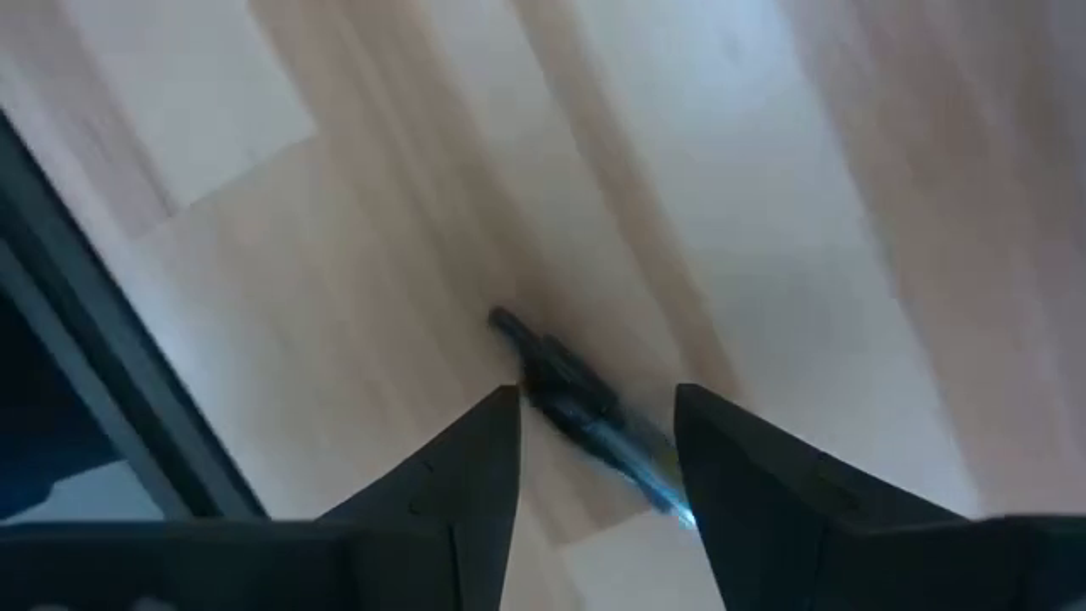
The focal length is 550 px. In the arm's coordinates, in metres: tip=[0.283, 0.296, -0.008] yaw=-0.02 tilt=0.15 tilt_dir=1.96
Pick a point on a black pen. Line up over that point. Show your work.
Black pen: at (576, 403)
Spot straight below the gripper: (597, 397)
Error right in the picture ≈ -0.004 m
Error up in the picture ≈ -0.001 m
Picture right, in the arm's axes = (cos(yaw), sin(yaw)) = (cos(-0.02), sin(-0.02)) = (1.000, -0.020)
Picture up, in the arm's axes = (-sin(yaw), cos(yaw)) = (0.020, 1.000)
Move = error right × picture right + error up × picture up = -0.004 × (1.000, -0.020) + (-0.001) × (0.020, 1.000) = (-0.004, -0.001) m
Target = tip + move = (0.283, 0.296) + (-0.004, -0.001) = (0.279, 0.295) m
Distance to move = √((-0.004)² + (-0.001)²) = 0.004 m
Lined up before moving (within 0.02 m)? 0.004 < 0.02, so yes
